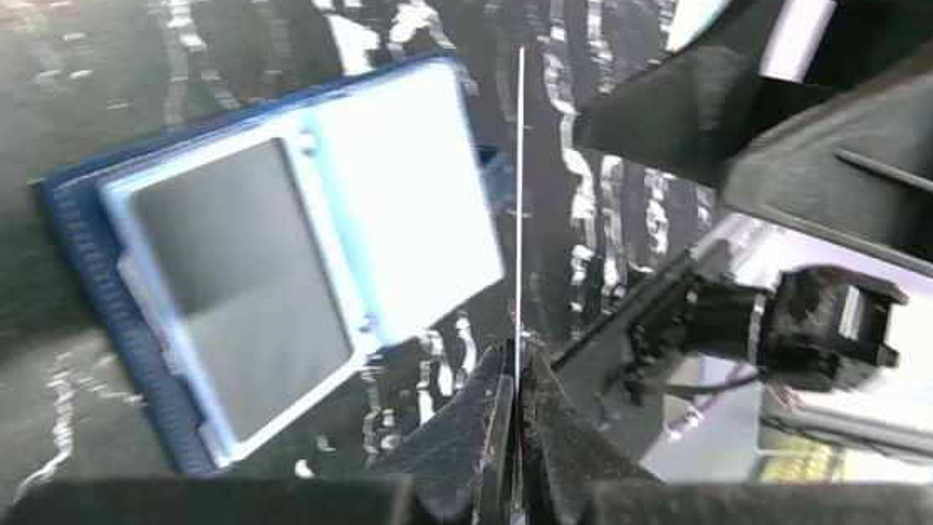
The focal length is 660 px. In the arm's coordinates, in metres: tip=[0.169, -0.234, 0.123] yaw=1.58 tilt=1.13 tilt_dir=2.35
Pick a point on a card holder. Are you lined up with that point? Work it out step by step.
Card holder: at (271, 245)
Where the gripper would land if it went straight down: (247, 302)
Offset right in the picture ≈ 0.010 m
Offset up in the picture ≈ 0.017 m
Picture right, in the arm's axes = (cos(yaw), sin(yaw)) = (cos(1.58), sin(1.58)) = (-0.009, 1.000)
Picture up, in the arm's axes = (-sin(yaw), cos(yaw)) = (-1.000, -0.009)
Move = offset right × picture right + offset up × picture up = 0.010 × (-0.009, 1.000) + 0.017 × (-1.000, -0.009) = (-0.017, 0.010) m
Goal = tip + move = (0.169, -0.234) + (-0.017, 0.010) = (0.152, -0.224) m
Length of the move = √((-0.017)² + 0.010²) = 0.01972 m
Lined up (within 0.02 m)? 0.01972 < 0.02, so yes
